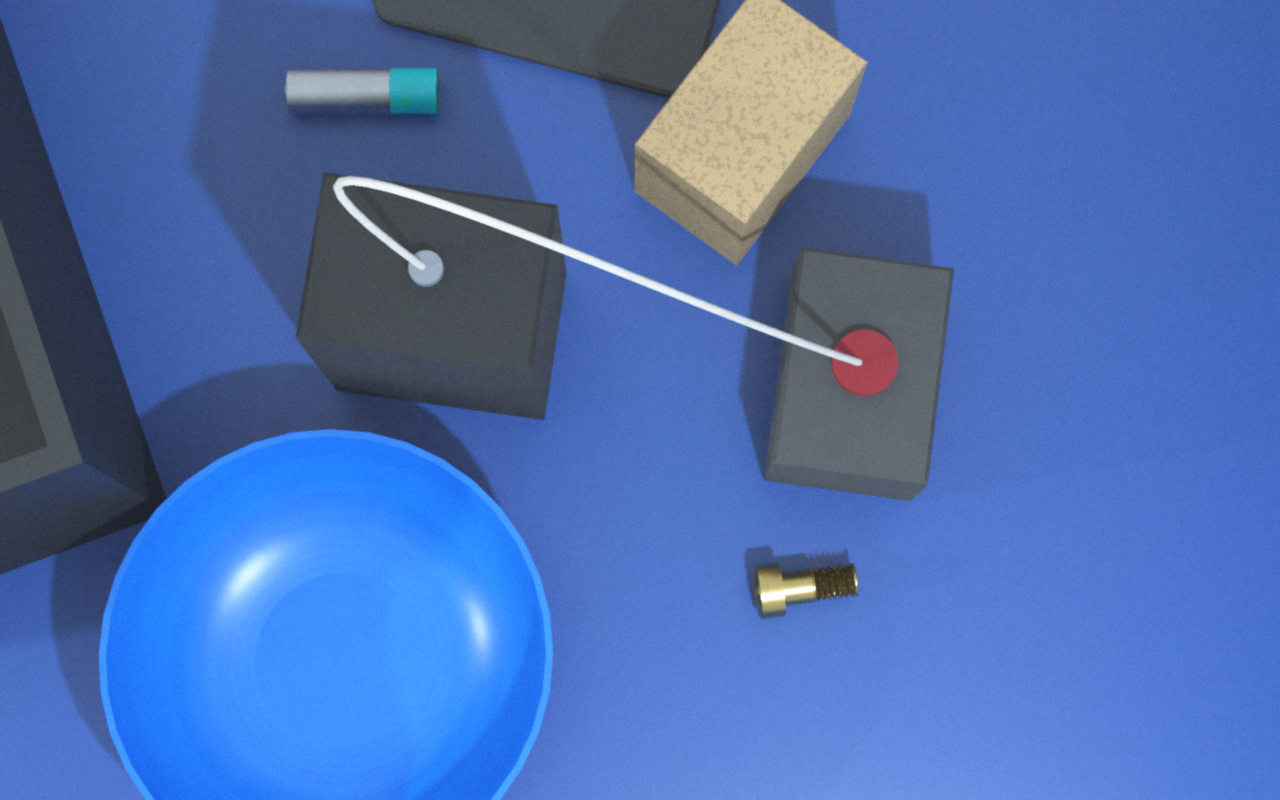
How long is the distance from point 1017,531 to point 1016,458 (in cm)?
3.4

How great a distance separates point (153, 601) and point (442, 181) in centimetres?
23.7

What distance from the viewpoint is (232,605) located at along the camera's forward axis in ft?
3.389

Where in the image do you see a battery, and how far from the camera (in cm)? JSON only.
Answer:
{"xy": [362, 91], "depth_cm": 105.8}

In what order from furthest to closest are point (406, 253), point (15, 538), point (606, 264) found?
point (15, 538), point (406, 253), point (606, 264)

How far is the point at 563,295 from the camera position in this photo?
1.064 metres

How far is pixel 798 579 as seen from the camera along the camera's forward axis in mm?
1023

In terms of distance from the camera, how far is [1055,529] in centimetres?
104.7

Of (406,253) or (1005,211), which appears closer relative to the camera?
(406,253)

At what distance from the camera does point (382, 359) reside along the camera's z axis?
3.107ft

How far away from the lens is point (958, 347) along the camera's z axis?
1060 millimetres

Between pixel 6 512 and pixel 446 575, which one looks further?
pixel 446 575

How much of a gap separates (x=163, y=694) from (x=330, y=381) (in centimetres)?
15.8

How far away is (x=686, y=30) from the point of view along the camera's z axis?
107.6 cm

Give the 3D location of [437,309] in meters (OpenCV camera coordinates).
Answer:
(-0.082, -0.037, 0.924)

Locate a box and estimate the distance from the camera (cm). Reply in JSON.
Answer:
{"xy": [747, 125], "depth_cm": 99.0}

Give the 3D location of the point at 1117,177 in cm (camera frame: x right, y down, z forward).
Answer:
(22.5, -10.5, 107.4)

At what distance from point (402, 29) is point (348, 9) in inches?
1.09

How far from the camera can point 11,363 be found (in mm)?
1055
